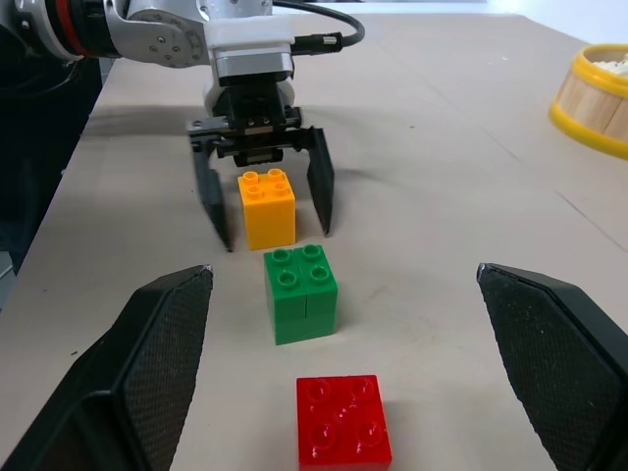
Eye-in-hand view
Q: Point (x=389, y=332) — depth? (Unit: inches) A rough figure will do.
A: Roughly 8 inches
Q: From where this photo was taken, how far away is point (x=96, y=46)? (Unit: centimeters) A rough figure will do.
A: Roughly 28 centimeters
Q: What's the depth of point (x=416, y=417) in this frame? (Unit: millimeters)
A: Roughly 160 millimeters
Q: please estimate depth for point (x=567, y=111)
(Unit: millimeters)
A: Roughly 376 millimeters
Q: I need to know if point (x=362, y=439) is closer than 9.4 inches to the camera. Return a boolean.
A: True
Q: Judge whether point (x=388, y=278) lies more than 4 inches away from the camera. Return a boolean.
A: True
